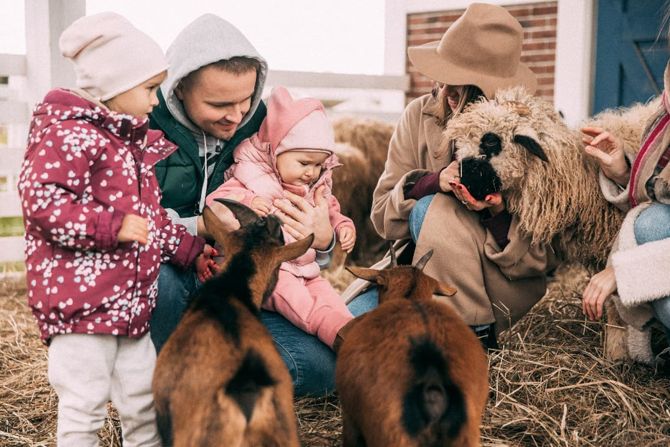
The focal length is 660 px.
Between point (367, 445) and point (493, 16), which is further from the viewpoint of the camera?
point (493, 16)

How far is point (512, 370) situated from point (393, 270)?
46.0 inches

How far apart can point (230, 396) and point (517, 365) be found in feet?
6.74

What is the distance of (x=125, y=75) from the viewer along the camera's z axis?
2.40 m

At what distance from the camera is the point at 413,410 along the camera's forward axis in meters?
2.00

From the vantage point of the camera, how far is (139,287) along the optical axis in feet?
8.04

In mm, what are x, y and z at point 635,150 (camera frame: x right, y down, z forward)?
(1584, -383, 3479)

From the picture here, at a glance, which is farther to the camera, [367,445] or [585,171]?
[585,171]

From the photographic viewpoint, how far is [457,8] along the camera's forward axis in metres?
9.36

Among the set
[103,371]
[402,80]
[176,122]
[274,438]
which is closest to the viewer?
[274,438]

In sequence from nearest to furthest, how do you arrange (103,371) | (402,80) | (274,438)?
(274,438) → (103,371) → (402,80)

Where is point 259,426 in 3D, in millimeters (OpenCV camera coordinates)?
(-217, 581, 1887)

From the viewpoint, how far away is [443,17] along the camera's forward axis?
9.55m

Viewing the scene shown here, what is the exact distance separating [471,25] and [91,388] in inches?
103

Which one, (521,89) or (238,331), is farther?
(521,89)

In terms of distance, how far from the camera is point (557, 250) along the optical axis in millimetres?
3643

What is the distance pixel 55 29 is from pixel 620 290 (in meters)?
4.96

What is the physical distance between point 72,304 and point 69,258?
162mm

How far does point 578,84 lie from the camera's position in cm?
795

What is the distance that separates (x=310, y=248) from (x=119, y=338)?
3.71 feet

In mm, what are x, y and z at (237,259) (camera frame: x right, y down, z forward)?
(-342, 125, 2318)

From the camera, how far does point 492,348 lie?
3.73 meters

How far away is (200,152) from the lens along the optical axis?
326 centimetres
